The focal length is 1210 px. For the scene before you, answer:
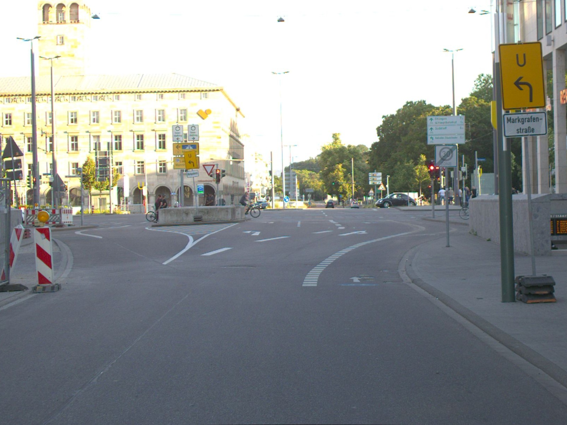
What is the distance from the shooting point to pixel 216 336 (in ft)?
43.2

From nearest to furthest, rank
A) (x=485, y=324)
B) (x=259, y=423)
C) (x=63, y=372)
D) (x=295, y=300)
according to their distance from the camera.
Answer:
(x=259, y=423)
(x=63, y=372)
(x=485, y=324)
(x=295, y=300)

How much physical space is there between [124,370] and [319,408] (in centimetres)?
252

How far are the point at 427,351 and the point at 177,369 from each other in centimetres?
258

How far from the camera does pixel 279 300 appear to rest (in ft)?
59.0

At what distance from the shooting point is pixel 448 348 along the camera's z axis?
12047 mm

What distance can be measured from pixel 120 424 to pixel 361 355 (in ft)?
12.6

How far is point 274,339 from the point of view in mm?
12894

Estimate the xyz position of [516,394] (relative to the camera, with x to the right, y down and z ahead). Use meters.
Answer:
(1.76, 1.37, 9.15)

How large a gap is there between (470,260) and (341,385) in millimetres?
17945

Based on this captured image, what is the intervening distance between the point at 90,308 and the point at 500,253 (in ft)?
47.5

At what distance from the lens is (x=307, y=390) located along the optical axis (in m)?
9.40

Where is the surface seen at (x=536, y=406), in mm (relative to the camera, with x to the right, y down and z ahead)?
(1815, 1383, 8697)

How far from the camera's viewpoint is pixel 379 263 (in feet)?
91.9

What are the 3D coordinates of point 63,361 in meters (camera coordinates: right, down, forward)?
(-2.04, 1.38, 11.28)

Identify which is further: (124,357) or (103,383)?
(124,357)

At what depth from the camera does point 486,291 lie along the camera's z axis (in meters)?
18.6

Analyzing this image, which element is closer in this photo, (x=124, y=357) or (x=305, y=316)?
(x=124, y=357)

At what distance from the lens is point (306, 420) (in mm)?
8225

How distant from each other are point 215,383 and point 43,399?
4.99ft

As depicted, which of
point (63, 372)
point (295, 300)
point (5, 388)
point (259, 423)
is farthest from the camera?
point (295, 300)

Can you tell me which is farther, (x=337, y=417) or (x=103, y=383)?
(x=103, y=383)

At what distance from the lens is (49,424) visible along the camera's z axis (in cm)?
809
